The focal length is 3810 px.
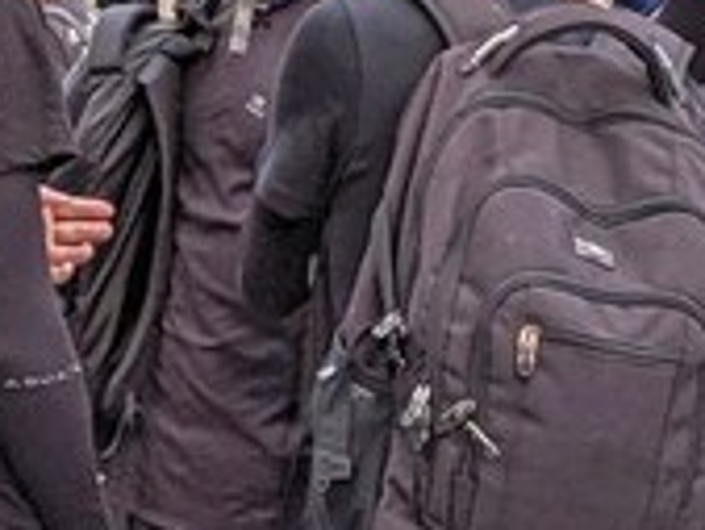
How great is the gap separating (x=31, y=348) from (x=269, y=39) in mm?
1432

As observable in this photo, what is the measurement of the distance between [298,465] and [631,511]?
1357 mm

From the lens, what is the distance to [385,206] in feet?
15.0

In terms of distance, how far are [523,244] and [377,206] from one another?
1.78 feet

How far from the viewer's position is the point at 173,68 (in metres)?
5.97

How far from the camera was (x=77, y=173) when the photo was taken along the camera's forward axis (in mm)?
6022

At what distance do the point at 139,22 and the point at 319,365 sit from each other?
139 cm

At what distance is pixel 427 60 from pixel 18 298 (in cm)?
64

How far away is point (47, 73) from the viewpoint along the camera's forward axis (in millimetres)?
4571

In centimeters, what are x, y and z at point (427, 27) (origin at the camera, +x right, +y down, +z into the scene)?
(10, -30, 485)

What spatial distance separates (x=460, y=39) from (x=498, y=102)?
0.32 m

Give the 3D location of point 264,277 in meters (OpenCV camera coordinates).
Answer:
(-0.12, 0.02, 5.16)

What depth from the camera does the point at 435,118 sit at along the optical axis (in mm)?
4513

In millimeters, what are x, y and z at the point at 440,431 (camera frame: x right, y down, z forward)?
(98, 188, 4333)

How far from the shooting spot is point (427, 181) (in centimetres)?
446

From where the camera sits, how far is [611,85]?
14.6 ft

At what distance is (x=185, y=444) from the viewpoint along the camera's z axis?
5805mm

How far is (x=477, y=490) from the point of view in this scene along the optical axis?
14.2ft
